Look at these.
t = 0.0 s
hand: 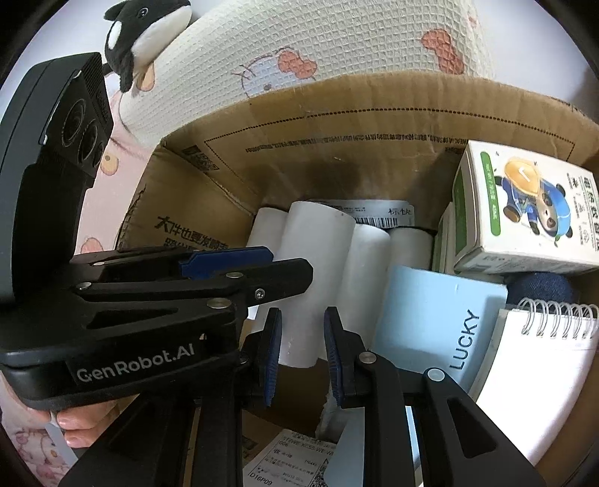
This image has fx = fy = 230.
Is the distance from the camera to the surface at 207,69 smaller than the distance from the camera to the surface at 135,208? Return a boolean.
false
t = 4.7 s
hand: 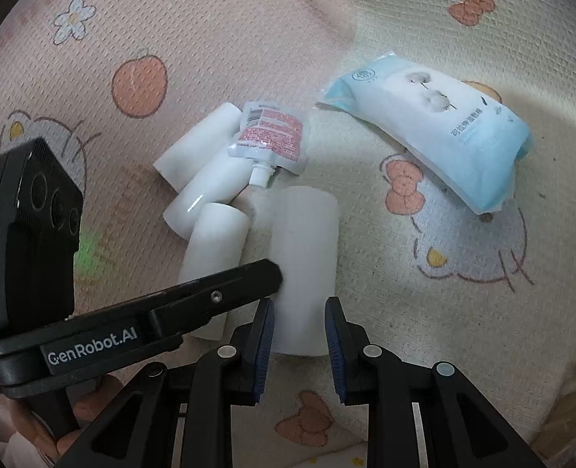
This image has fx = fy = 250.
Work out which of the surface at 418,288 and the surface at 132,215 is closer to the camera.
the surface at 418,288
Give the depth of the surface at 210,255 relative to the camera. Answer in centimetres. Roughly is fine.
21 centimeters
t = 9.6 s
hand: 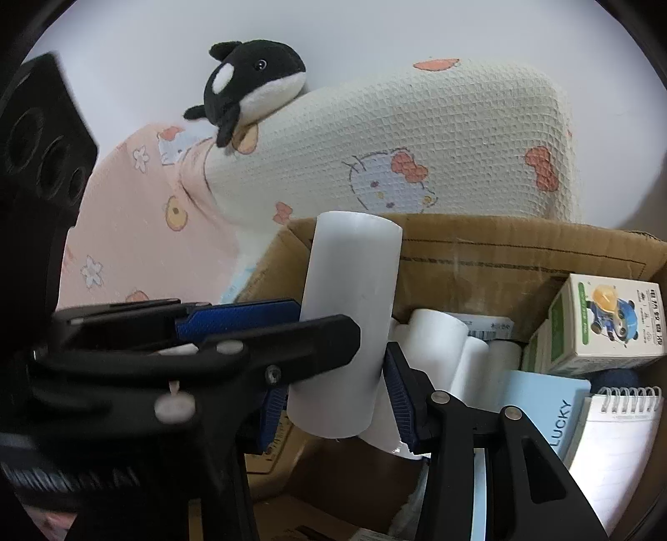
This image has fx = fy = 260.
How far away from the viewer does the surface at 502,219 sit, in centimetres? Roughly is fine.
12 centimeters
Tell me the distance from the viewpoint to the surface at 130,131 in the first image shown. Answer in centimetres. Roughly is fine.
31 centimeters
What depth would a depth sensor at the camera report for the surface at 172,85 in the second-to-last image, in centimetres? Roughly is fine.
22 centimeters
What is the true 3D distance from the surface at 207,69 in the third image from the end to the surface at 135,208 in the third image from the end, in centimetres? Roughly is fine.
26 centimeters
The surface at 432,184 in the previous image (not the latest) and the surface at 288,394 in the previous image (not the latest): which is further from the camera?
the surface at 432,184 in the previous image (not the latest)
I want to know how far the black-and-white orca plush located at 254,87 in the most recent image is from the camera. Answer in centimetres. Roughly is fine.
25 centimeters
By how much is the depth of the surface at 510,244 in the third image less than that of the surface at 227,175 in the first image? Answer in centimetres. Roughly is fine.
6 centimeters
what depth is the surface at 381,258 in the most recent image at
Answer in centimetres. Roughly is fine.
11 centimeters
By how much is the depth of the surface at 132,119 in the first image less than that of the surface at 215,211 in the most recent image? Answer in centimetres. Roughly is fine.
18 centimeters
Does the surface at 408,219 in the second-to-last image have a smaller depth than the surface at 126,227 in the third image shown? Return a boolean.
true
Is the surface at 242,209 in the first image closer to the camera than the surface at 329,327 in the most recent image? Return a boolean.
false
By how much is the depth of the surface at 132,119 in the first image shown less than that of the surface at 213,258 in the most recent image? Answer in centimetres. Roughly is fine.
28 centimeters
